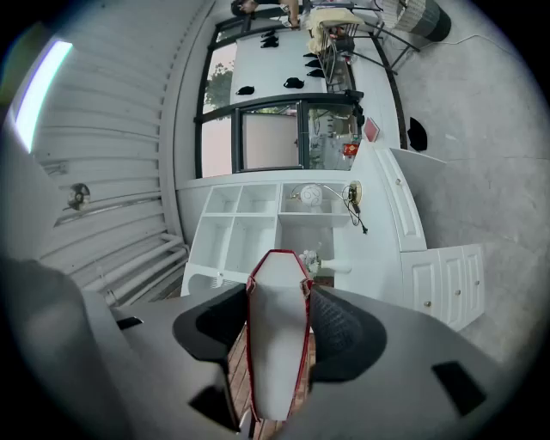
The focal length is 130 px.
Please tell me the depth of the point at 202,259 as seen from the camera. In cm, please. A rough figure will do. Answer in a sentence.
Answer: The photo places the point at 202,259 at a depth of 99 cm.
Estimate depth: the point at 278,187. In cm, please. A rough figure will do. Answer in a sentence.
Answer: In camera coordinates, the point at 278,187 has a depth of 101 cm.
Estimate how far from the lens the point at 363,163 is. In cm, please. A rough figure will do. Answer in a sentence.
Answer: The camera's distance to the point at 363,163 comes out to 64 cm.
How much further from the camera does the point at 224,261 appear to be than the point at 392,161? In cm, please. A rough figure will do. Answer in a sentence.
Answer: The point at 224,261 is farther from the camera than the point at 392,161 by 33 cm.
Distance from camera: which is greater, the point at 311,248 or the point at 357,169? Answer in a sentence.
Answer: Between the point at 311,248 and the point at 357,169, the greater distance from the camera belongs to the point at 311,248.
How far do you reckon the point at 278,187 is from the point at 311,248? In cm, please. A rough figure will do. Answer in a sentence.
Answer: In the real scene, the point at 278,187 and the point at 311,248 are separated by 56 cm, point to point.
